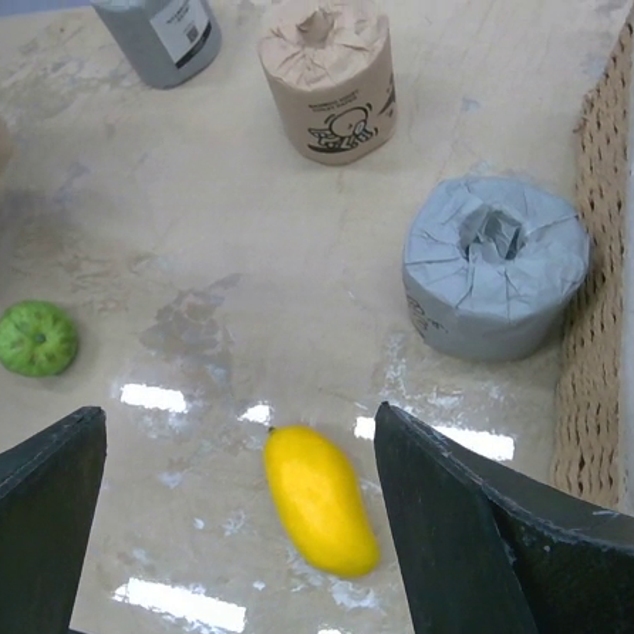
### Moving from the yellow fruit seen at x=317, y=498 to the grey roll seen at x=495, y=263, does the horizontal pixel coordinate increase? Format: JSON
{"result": "yes"}

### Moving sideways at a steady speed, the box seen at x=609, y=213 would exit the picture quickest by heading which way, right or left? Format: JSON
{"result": "right"}

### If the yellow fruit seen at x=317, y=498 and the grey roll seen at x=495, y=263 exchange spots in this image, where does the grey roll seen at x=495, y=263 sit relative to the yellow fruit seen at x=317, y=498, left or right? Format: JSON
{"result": "left"}

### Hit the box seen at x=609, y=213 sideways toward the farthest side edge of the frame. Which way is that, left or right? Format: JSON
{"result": "left"}

